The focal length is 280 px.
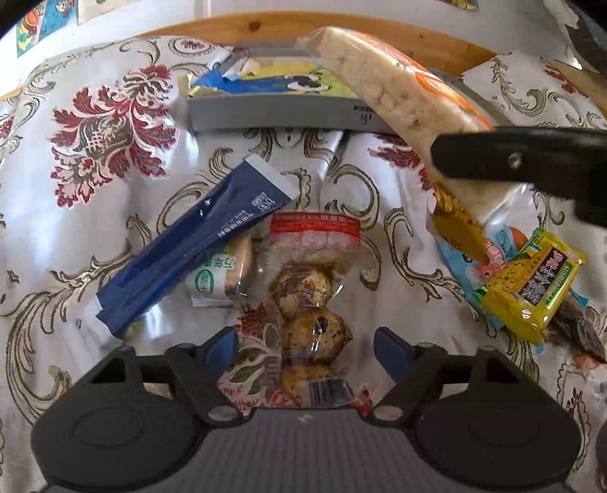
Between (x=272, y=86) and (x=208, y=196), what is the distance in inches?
9.79

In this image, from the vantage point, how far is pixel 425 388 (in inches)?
2.58

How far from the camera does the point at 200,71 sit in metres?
0.264

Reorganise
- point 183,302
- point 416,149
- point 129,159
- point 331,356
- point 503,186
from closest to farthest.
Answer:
point 503,186 → point 416,149 → point 331,356 → point 183,302 → point 129,159

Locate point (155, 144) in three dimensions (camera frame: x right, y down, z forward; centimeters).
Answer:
(-14.2, -11.2, 22.0)

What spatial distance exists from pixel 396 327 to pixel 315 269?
6.6cm

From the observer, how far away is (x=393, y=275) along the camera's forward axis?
7.35 inches

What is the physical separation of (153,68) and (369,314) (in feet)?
1.140

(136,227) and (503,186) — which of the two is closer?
(503,186)

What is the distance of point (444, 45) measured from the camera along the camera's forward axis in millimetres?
346

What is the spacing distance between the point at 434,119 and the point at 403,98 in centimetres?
1.8

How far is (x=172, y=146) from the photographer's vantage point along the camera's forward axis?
233mm

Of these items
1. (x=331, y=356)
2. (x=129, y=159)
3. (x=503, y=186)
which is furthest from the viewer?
(x=129, y=159)

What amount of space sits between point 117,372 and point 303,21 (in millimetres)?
502

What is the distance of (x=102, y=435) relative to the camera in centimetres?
4.1

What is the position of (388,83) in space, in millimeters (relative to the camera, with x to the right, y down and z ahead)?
(37, -82, 105)

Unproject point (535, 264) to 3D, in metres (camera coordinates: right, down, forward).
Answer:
(0.164, 0.000, 0.152)

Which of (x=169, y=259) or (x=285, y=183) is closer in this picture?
(x=169, y=259)

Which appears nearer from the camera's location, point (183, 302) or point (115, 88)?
point (183, 302)

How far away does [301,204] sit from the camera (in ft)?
0.615

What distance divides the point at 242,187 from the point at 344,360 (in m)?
0.118

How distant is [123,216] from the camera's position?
17.9 centimetres

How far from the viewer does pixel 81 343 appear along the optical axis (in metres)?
0.127
